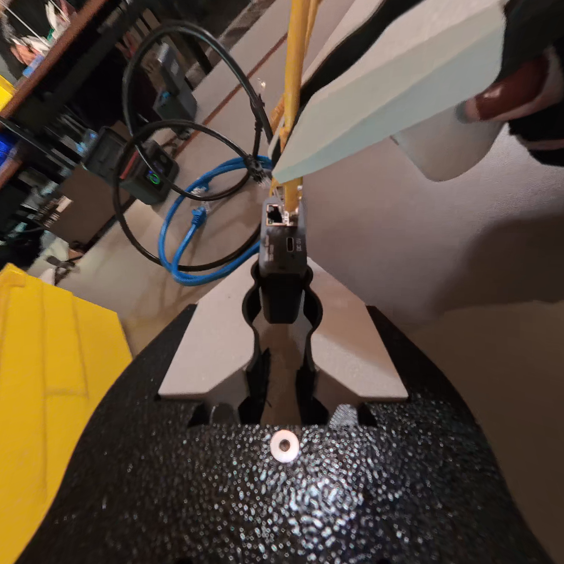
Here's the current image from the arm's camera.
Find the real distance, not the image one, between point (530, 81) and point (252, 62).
49.7 cm
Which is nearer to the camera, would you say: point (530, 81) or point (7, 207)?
point (530, 81)
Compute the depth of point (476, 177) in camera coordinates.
15.7 cm
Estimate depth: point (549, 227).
12.8 cm
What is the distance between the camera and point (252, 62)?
41.3 cm
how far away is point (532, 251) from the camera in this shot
12.8 cm
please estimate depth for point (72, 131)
305.4 cm
